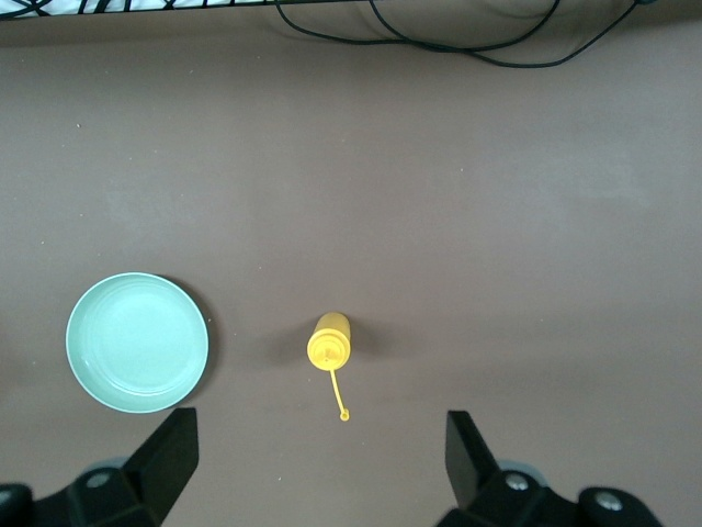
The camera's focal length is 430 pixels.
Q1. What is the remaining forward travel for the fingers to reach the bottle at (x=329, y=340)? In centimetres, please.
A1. Approximately 29.3 cm.

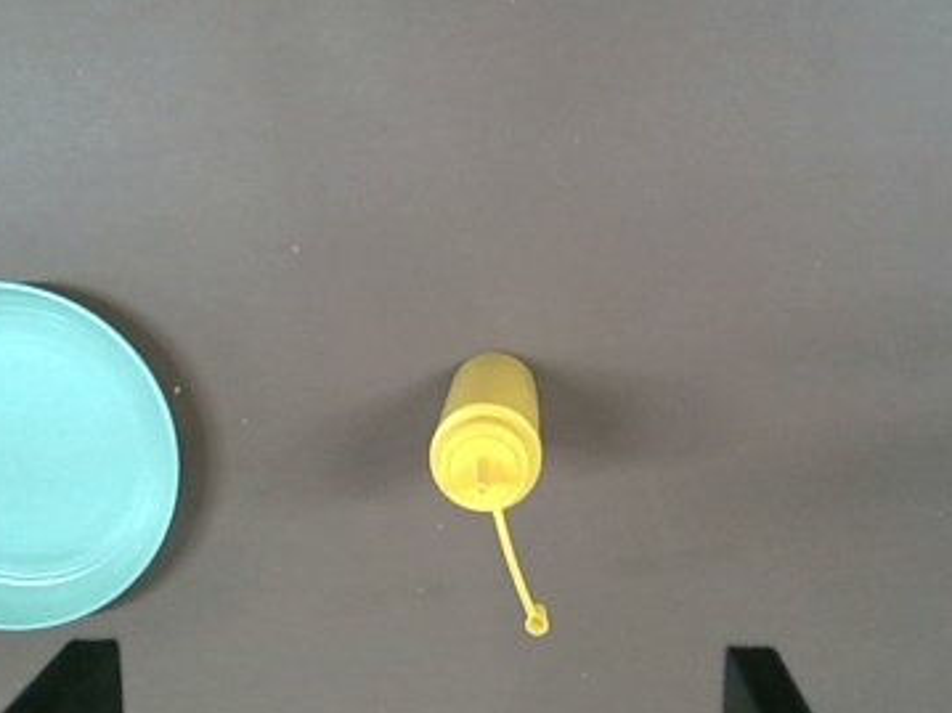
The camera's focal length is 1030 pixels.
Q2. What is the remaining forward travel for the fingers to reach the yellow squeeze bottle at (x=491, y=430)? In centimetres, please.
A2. Approximately 26.2 cm.

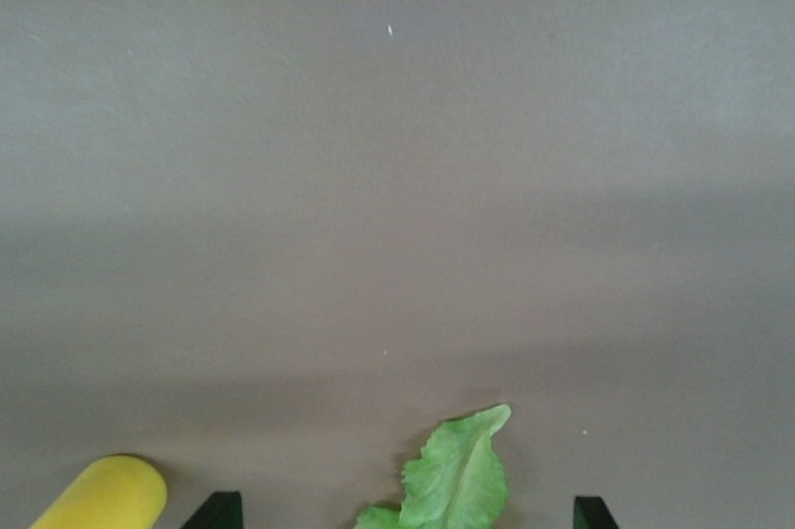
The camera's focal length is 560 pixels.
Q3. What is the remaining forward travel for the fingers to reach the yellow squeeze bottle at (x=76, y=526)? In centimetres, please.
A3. Approximately 9.6 cm.

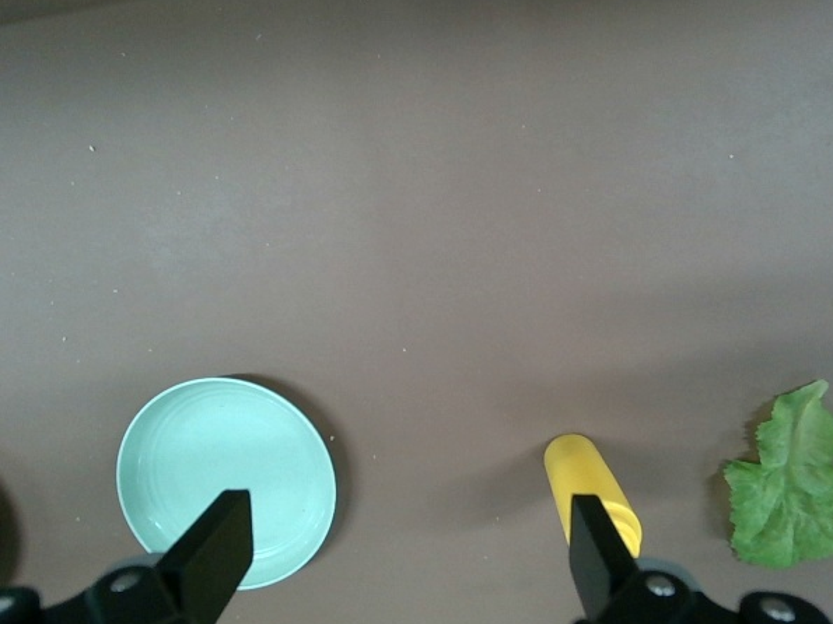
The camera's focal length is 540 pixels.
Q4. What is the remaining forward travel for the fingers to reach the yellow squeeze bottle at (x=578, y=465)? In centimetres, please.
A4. Approximately 24.0 cm.

